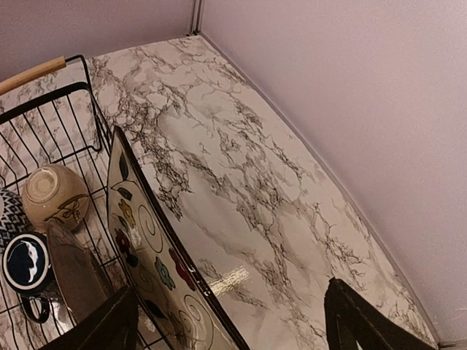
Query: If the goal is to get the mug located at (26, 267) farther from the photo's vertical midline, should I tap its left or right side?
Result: right
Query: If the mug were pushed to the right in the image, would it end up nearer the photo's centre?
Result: yes
